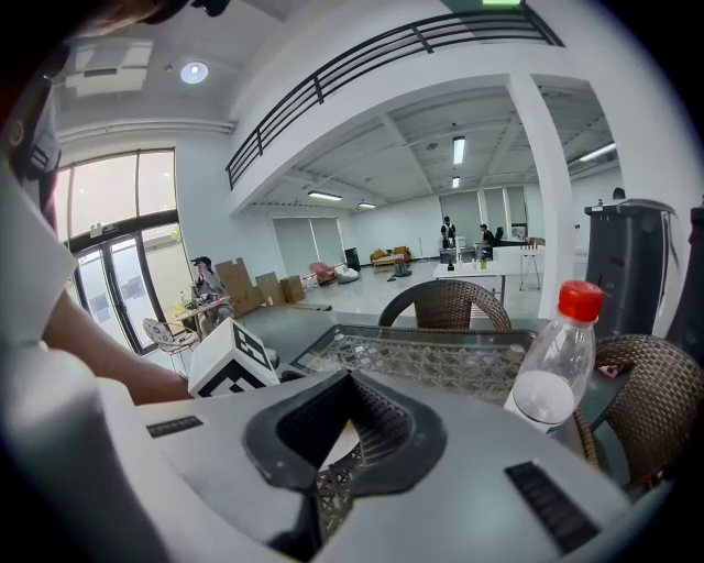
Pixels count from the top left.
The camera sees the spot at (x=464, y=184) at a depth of 414.3 cm.
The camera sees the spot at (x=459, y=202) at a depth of 456.3 cm.
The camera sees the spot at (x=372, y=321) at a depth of 200.9 cm.
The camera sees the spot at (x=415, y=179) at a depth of 388.1 cm.
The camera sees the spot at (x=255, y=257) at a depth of 374.6 cm.
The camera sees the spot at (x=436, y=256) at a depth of 550.0 cm.
